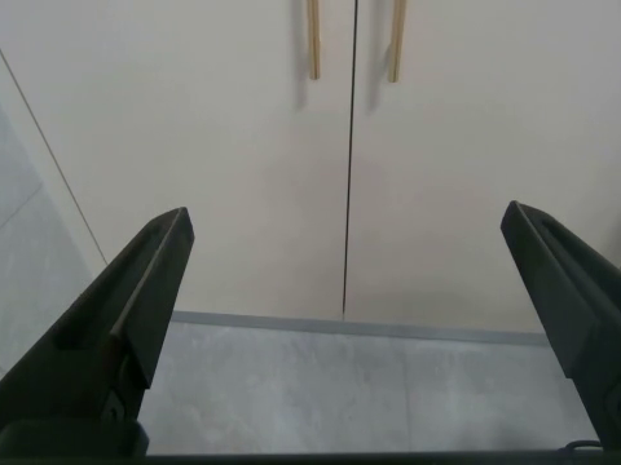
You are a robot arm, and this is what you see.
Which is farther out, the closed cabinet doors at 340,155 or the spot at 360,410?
The spot at 360,410 is further.
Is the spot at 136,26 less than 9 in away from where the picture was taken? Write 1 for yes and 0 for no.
0
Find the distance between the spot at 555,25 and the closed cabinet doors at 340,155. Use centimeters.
About 23.8 cm apart.
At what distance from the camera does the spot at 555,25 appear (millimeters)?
Roughly 367 mm from the viewpoint.
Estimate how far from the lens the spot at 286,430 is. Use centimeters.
Approximately 67.6 cm.
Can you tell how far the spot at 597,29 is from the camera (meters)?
Depth: 0.365 m.
